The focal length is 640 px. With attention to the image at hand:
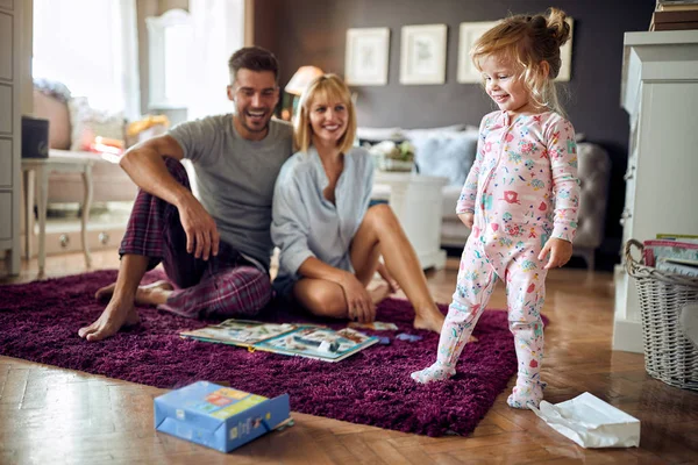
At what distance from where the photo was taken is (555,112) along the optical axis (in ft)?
4.62

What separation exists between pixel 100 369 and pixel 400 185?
7.00 ft

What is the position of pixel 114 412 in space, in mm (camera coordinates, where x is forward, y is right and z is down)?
(1293, -471, 361)

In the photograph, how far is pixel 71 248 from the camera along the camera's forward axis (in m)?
3.86

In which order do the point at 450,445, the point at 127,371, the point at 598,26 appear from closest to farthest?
the point at 450,445 → the point at 127,371 → the point at 598,26

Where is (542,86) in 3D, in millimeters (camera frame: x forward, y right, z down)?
(1380, 415, -313)

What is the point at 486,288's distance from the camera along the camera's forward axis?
144cm

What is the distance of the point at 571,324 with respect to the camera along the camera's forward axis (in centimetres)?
232

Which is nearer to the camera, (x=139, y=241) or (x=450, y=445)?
(x=450, y=445)

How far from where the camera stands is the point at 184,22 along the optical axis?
5.80m

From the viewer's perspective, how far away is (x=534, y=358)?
1402mm

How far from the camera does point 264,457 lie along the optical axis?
111 centimetres

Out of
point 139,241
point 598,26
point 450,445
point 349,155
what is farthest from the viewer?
point 598,26

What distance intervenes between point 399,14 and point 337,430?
4.69 metres

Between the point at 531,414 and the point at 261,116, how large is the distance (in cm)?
131

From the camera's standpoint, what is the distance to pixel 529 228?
1.38 meters

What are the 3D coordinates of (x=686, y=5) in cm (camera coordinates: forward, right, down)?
(181, 95, -64)

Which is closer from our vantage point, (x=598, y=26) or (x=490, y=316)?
(x=490, y=316)

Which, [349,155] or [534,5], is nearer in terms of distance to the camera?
[349,155]

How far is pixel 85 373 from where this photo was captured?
5.01ft

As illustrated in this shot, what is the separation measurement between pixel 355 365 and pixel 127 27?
5.08 metres

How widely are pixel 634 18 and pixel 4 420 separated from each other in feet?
15.5

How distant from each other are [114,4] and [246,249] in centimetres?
430
